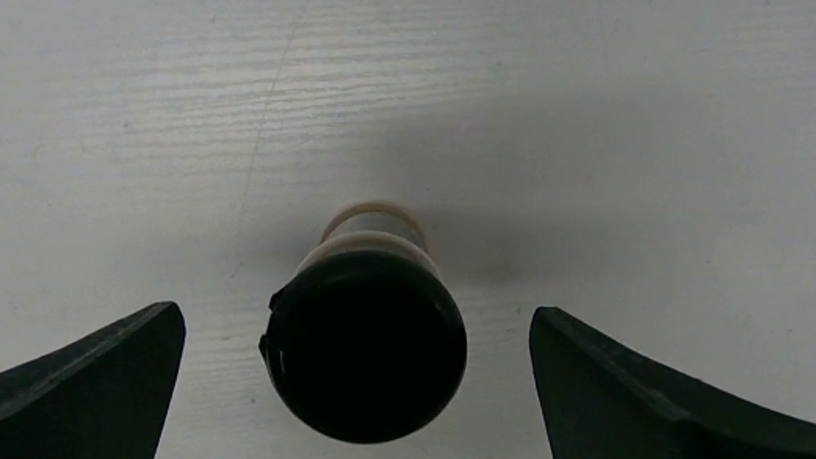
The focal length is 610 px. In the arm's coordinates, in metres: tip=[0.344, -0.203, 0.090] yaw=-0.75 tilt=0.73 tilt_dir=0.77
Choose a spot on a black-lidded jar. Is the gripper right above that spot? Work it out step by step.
Black-lidded jar: pixel (362, 346)
Where the gripper would land: (356, 318)
Offset right in the image ≈ 0.001 m
Offset up in the image ≈ 0.004 m
Image right, in the arm's axes = (cos(yaw), sin(yaw)) = (cos(-0.75), sin(-0.75)) = (0.732, -0.682)
Image up, in the arm's axes = (-sin(yaw), cos(yaw)) = (0.682, 0.732)
Move = offset right × image right + offset up × image up = 0.001 × (0.732, -0.682) + 0.004 × (0.682, 0.732) = (0.003, 0.002) m
New position = tip + move = (0.344, -0.203) + (0.003, 0.002) = (0.347, -0.201) m
Distance to move = √(0.003² + 0.002²) = 0.004 m
Lined up (within 0.02 m)? 0.004 < 0.02, so yes
